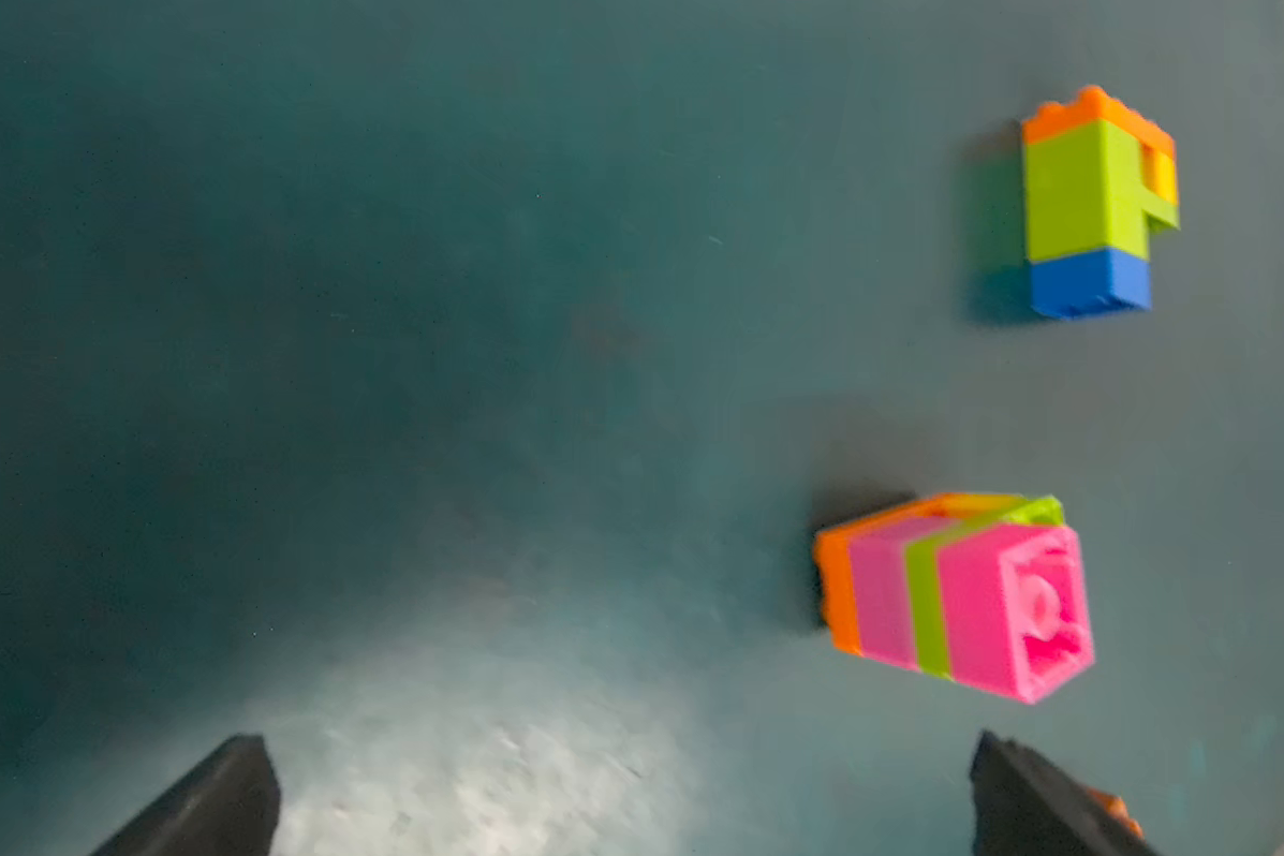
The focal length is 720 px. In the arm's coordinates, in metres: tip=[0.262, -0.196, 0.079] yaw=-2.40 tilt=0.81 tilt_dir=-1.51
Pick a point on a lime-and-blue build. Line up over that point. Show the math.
Lime-and-blue build: at (1082, 202)
Spot straight below the gripper: (453, 675)
Gap right in the image: about 0.235 m
Gap up in the image: about 0.134 m
Image right, in the arm's axes = (cos(yaw), sin(yaw)) = (cos(-2.40), sin(-2.40)) = (-0.737, -0.675)
Image up, in the arm's axes = (-sin(yaw), cos(yaw)) = (0.675, -0.737)
Move = gap right * image right + gap up * image up = 0.235 * (-0.737, -0.675) + 0.134 * (0.675, -0.737) = (-0.083, -0.257) m
Target = tip + move = (0.262, -0.196) + (-0.083, -0.257) = (0.179, -0.453) m
Distance to move = sqrt((-0.083)^2 + (-0.257)^2) = 0.270 m
Lined up already (within 0.02 m)? 0.270 >= 0.02, so no
